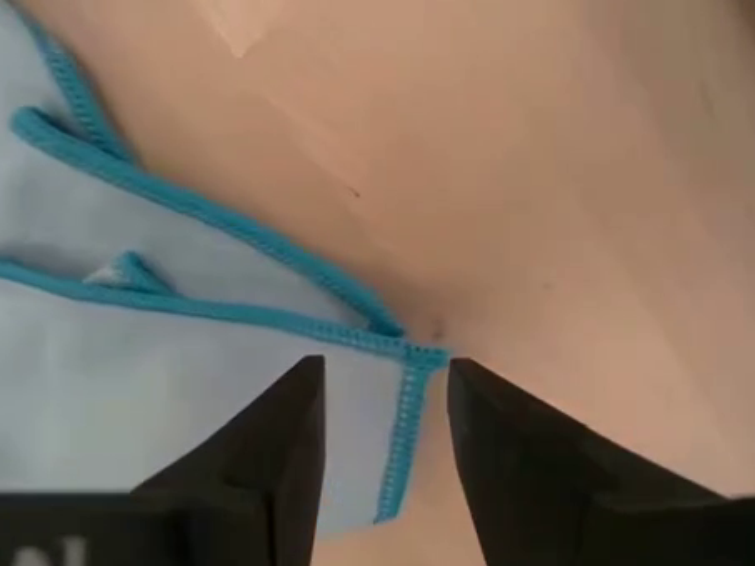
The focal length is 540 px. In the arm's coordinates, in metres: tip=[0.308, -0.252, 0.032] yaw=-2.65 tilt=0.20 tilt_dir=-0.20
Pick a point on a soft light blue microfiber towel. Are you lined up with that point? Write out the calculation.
Soft light blue microfiber towel: pixel (60, 310)
Where the gripper would land: (403, 343)
Offset right in the picture ≈ -0.098 m
Offset up in the picture ≈ 0.005 m
Picture right, in the arm's axes = (cos(yaw), sin(yaw)) = (cos(-2.65), sin(-2.65)) = (-0.882, -0.472)
Picture up, in the arm's axes = (-sin(yaw), cos(yaw)) = (0.472, -0.882)
Move = offset right × picture right + offset up × picture up = -0.098 × (-0.882, -0.472) + 0.005 × (0.472, -0.882) = (0.089, 0.042) m
Goal = tip + move = (0.308, -0.252) + (0.089, 0.042) = (0.397, -0.210) m
Length of the move = √(0.089² + 0.042²) = 0.098 m
Lined up (within 0.02 m)? 0.098 ≥ 0.02, so no
